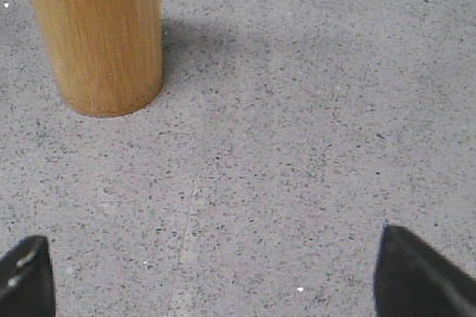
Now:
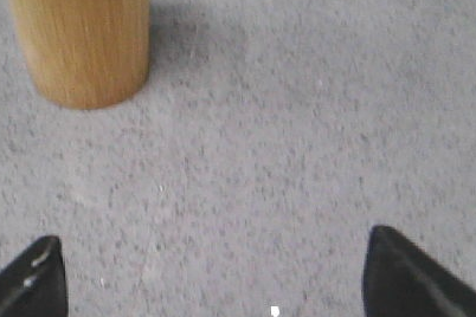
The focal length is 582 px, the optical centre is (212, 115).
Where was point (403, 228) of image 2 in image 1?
[418, 217]
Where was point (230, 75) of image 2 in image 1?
[255, 83]
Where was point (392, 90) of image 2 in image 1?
[406, 94]
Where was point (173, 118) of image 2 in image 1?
[204, 122]
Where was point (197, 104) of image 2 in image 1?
[225, 109]
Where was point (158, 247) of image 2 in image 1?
[193, 234]
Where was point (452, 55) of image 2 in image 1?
[462, 61]
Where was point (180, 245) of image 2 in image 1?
[213, 231]
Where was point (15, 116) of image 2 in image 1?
[64, 122]
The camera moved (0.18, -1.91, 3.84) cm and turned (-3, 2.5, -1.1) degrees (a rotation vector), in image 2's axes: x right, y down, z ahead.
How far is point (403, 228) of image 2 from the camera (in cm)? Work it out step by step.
Match in image 1: (418, 217)
Lens distortion: small
With the camera's turn undone = (418, 217) rotated by (3, -2.5, 1.1) degrees = (387, 188)
Shift in y = 188 - 228 = -40 px
Pixels from centre = 188 - 115 = 73 px
Depth = (focal length * move down - pixels from centre * move ahead) / shift = (582 * (-1.91) - 73 * 3.84) / (-40) = (-1111.62 - 280.32) / (-40) = -1391.94 / (-40) = 34.8 cm
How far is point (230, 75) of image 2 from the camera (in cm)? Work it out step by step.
Match in image 1: (255, 83)
Lens distortion: small
With the camera's turn undone = (255, 83) rotated by (3, -2.5, 1.1) degrees = (231, 53)
Shift in y = 53 - 75 = -22 px
Pixels from centre = 53 - 115 = -62 px
Depth = (focal length * move down - pixels from centre * move ahead) / shift = (582 * (-1.91) - (-62) * 3.84) / (-22) = (-1111.62 - (-238.08)) / (-22) = -873.54 / (-22) = 39.7 cm
